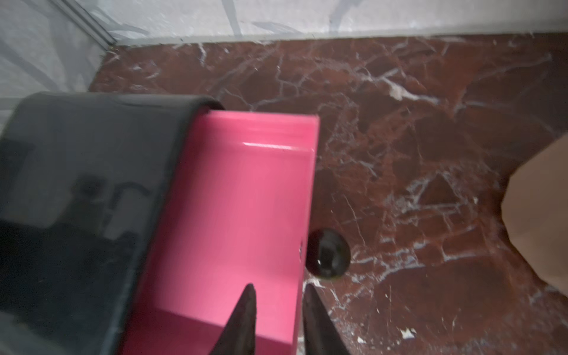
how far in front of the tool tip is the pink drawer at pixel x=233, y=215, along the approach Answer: Something like 0.071 meters.
